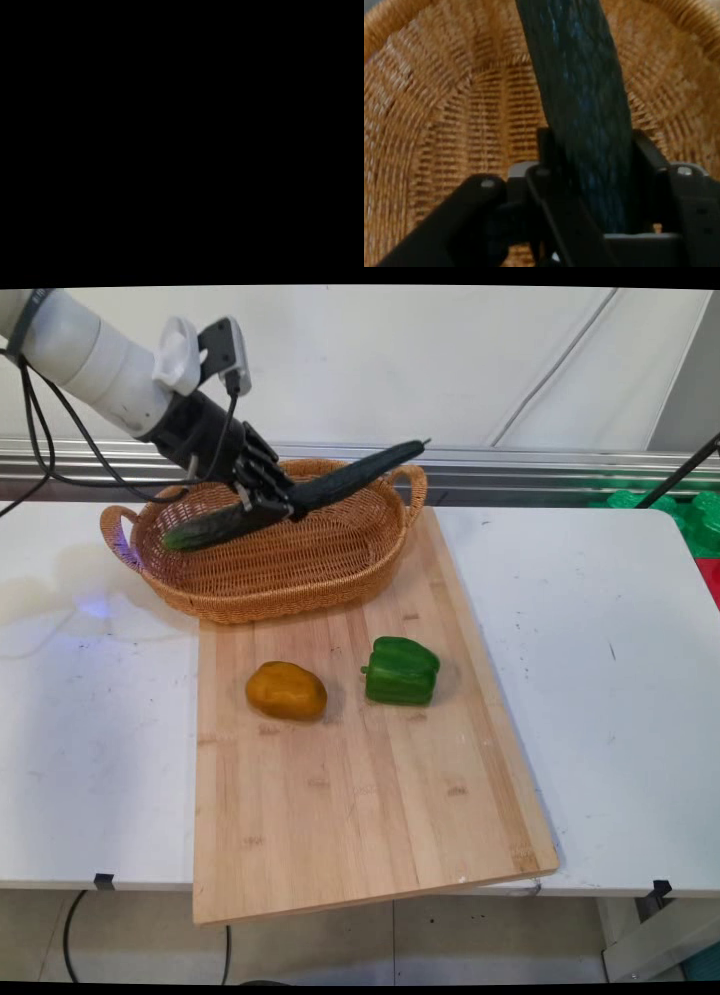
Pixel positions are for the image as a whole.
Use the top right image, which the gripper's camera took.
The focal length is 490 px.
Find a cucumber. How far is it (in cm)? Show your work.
Pixel: (567, 39)
Edge pixels: (532, 63), (612, 41)
Apparent span = √((612 - 532)² + (63 - 41)²) = 83 px
True span ≈ 2.7 cm
Distance from the camera = focal length × true span / apparent span = 490 × 2.7 / 83 = 15.9 cm
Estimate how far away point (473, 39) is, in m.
0.356
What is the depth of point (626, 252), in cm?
10.6
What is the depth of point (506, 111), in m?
0.349
